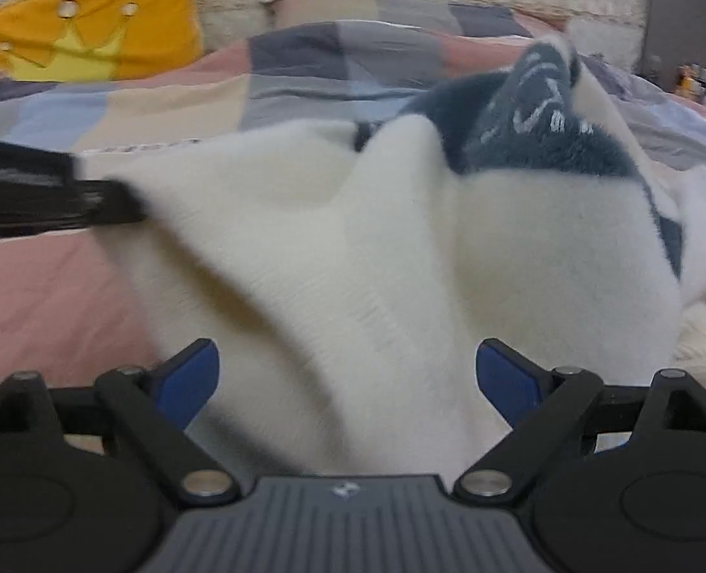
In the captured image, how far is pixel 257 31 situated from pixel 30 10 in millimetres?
569

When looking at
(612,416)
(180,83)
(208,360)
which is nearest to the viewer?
(612,416)

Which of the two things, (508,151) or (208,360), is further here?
(508,151)

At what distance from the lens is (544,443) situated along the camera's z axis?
0.224ft

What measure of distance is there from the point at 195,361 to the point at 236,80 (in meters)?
0.70

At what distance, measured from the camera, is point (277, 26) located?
904 mm

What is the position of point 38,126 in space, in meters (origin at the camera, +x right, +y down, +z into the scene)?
(-0.505, -0.240, 0.611)

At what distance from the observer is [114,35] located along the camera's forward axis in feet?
2.65

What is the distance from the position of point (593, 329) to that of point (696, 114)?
2.885ft

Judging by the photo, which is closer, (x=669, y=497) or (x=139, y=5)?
(x=669, y=497)

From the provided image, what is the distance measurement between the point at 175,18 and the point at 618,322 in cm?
100.7

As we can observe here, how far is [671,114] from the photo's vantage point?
70.6 centimetres

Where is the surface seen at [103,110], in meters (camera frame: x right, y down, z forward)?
(-0.404, -0.274, 0.654)

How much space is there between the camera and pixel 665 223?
0.23 meters

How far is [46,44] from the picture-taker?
79.2cm

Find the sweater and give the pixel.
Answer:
[341, 252]

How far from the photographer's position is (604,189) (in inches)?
6.48

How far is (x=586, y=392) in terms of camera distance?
0.08m
